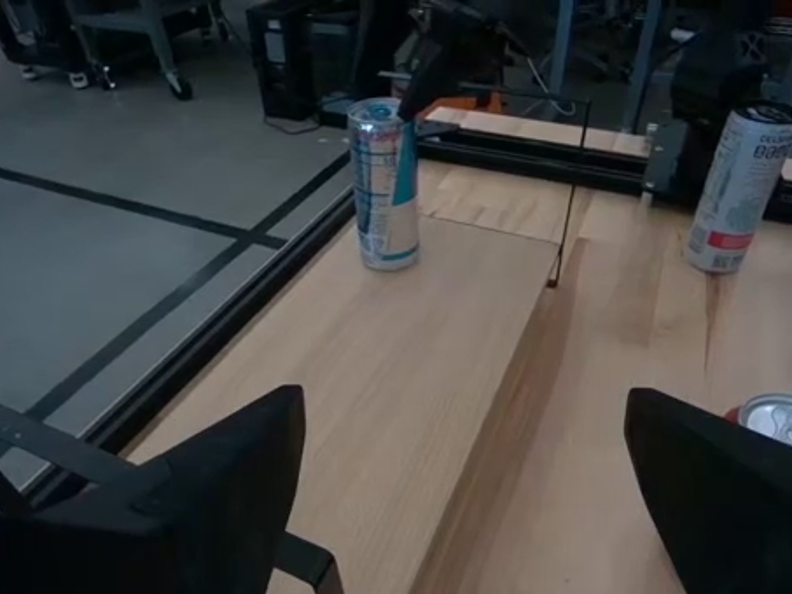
Query: How long is the can at (761, 130), as best you can tell?
Result: 16.1 centimetres
